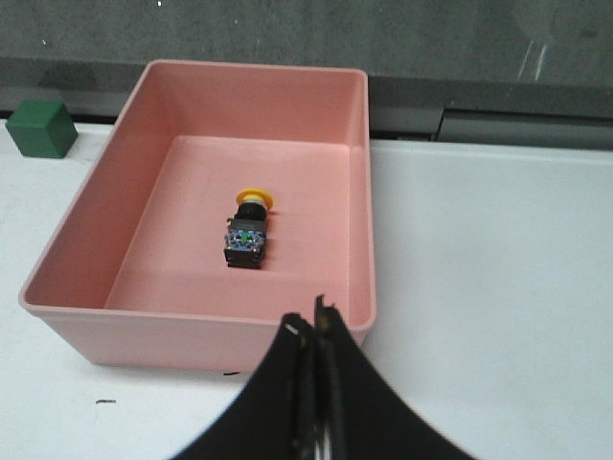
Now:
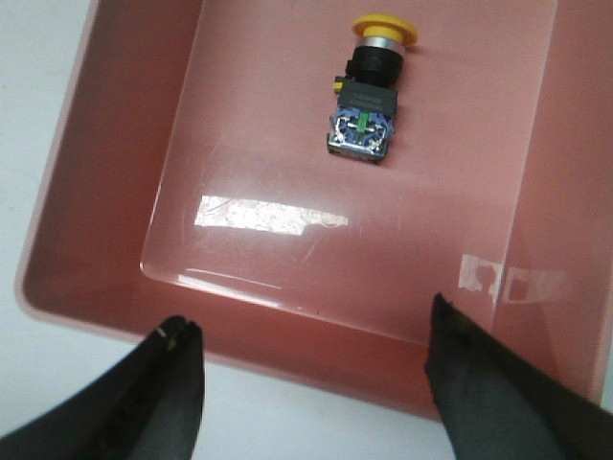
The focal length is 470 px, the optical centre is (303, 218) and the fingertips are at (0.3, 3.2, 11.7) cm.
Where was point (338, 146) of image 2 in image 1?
[230, 250]
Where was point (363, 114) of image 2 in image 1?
[244, 233]
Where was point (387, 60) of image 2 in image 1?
[256, 208]
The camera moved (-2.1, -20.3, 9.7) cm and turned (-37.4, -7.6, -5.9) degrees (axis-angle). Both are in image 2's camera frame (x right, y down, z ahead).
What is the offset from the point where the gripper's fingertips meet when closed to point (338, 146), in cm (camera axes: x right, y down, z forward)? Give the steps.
In image 1: (230, 250)
Lens distortion: small
Corrected for the turn = (230, 250) rotated by (37.4, 7.6, 5.9) degrees = (302, -98)
Disparity in y = -98 - 146 = -244 px
Pixels from centre = -98 - 218 = -316 px
Depth = (focal length · move down - pixels from centre · move ahead) / disparity = (470 · (-20.3) - (-316) · 9.7) / (-244) = (-9541 - (-3065.2)) / (-244) = -6475.8 / (-244) = 26.5 cm
Right of the camera = (x - centre x) · depth / focal length = (338 - 303) · 26.5 / 470 = 2.0 cm
Down from the camera = (y - centre y) · depth / focal length = (146 - 218) · 26.5 / 470 = -4.1 cm
From the fingertips = (right, down, depth) - fingertips = (2.0, -4.1, 26.5) - (0.3, 3.2, 11.7) = (1.7, -7.3, 14.8) cm
If I closed now, would that point be between the fingertips? no
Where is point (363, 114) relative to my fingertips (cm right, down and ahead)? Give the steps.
In image 1: (244, 233)
Lens distortion: small
Corrected for the turn = (244, 233) rotated by (37.4, 7.6, 5.9) degrees = (320, -121)
Disparity in y = -121 - 114 = -235 px
Pixels from centre = -121 - 218 = -339 px
Depth = (focal length · move down - pixels from centre · move ahead) / disparity = (470 · (-20.3) - (-339) · 9.7) / (-235) = (-9541 - (-3288.3)) / (-235) = -6252.7 / (-235) = 26.6 cm
Right of the camera = (x - centre x) · depth / focal length = (363 - 303) · 26.6 / 470 = 3.4 cm
Down from the camera = (y - centre y) · depth / focal length = (114 - 218) · 26.6 / 470 = -5.9 cm
From the fingertips = (right, down, depth) - fingertips = (3.4, -5.9, 26.6) - (0.3, 3.2, 11.7) = (3.1, -9.1, 14.9) cm
If I closed now, would that point be between the fingertips? no
